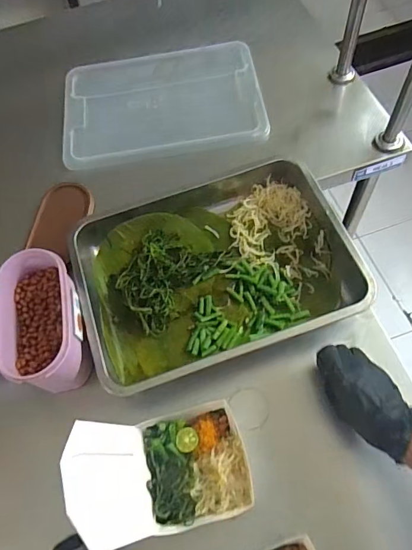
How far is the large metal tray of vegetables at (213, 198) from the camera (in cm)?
65.5
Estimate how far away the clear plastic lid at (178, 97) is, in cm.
84.7
